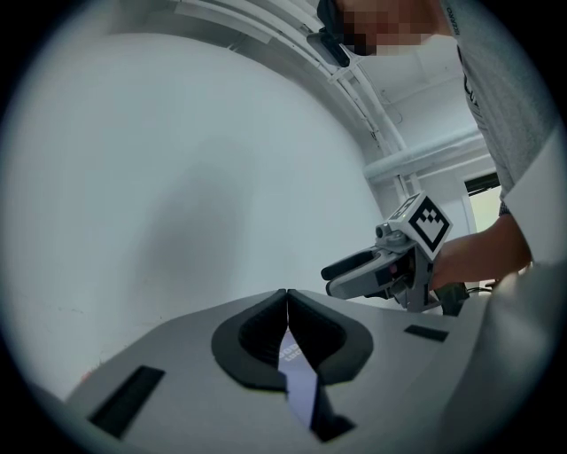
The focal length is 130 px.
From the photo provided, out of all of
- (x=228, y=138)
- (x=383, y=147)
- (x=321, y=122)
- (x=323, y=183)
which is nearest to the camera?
(x=228, y=138)

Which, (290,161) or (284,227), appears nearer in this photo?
(284,227)

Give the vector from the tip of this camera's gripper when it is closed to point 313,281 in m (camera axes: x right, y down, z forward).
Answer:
(0.111, 0.179, 0.407)

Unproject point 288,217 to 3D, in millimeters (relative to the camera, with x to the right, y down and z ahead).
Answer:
(16, -27, 495)

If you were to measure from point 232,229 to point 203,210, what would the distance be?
92mm

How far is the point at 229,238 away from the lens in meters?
0.348

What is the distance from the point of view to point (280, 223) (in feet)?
1.532

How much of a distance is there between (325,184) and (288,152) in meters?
0.276

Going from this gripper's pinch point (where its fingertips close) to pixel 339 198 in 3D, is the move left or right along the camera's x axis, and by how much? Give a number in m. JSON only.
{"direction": "right", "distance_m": 0.339}

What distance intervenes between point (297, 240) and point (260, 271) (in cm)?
18.5

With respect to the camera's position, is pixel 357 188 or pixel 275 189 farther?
pixel 357 188

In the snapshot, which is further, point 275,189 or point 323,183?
point 323,183

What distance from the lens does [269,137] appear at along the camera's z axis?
1.684 ft

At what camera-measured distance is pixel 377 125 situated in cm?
121.1

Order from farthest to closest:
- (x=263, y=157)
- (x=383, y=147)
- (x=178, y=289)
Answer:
(x=383, y=147)
(x=263, y=157)
(x=178, y=289)

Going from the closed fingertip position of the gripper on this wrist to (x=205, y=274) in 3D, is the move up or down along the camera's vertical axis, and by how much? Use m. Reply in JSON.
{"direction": "down", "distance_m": 0.069}

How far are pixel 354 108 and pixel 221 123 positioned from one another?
1461mm

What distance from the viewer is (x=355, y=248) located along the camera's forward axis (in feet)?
2.648

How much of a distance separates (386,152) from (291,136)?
138.3cm

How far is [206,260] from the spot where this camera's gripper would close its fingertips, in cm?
27.7

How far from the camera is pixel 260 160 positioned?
0.462m

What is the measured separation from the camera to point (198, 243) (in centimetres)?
29.3

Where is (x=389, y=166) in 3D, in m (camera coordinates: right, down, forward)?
(1.047, -0.583, 1.067)

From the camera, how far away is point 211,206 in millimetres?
329

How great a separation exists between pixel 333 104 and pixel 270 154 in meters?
1.631

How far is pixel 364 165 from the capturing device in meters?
1.392

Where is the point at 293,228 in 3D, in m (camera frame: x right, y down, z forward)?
(0.037, 0.013, 0.502)
